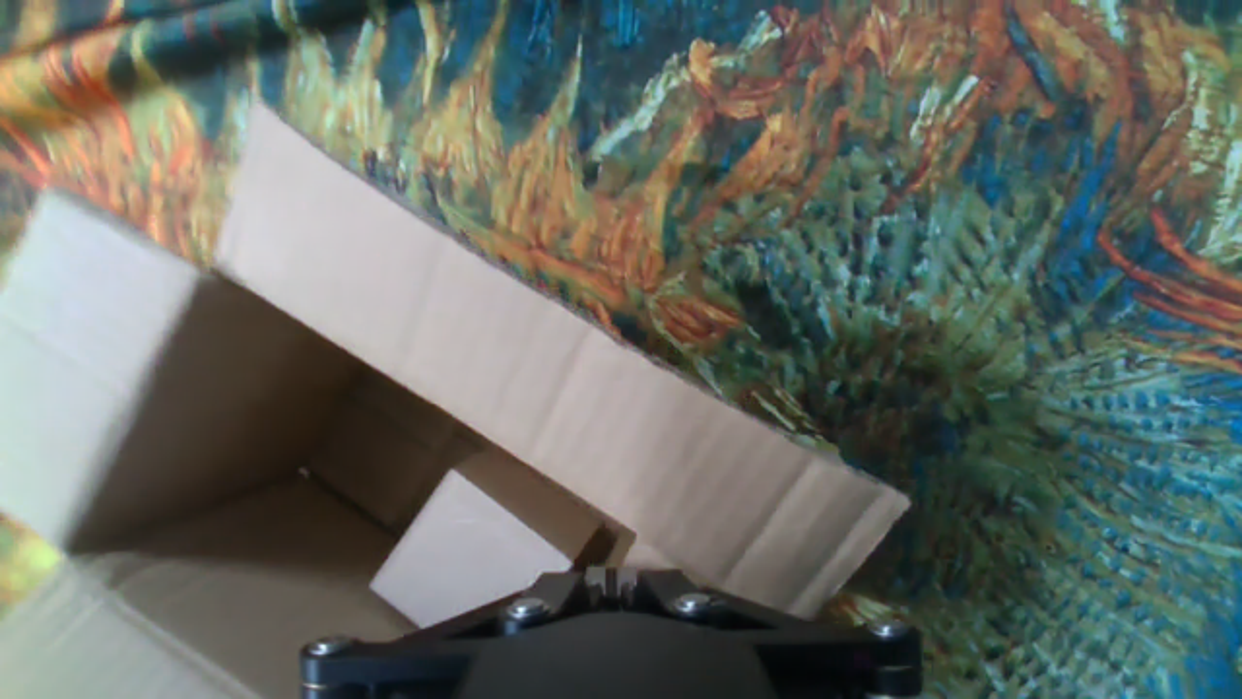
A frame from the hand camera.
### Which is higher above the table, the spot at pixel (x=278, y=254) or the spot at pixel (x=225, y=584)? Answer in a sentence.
Of the spot at pixel (x=278, y=254) and the spot at pixel (x=225, y=584), the spot at pixel (x=278, y=254) is higher.

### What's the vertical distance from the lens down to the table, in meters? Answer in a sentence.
The camera is 0.383 m above the table.

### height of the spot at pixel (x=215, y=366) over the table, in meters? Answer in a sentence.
Relative to the table, the height of the spot at pixel (x=215, y=366) is 0.124 m.

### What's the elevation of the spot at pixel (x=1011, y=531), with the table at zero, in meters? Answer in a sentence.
Measured up from the table, the spot at pixel (x=1011, y=531) is at 0.000 m.

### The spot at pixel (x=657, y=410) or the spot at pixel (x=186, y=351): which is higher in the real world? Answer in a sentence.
The one that's higher is the spot at pixel (x=657, y=410).

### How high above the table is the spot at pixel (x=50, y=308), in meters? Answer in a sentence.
The spot at pixel (x=50, y=308) is 0.145 m above the table.

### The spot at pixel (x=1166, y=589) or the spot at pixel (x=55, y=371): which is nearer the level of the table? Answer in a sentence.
The one that's lower is the spot at pixel (x=1166, y=589).

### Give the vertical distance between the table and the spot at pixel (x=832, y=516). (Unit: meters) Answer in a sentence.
Measured up from the table, the spot at pixel (x=832, y=516) is at 0.160 m.

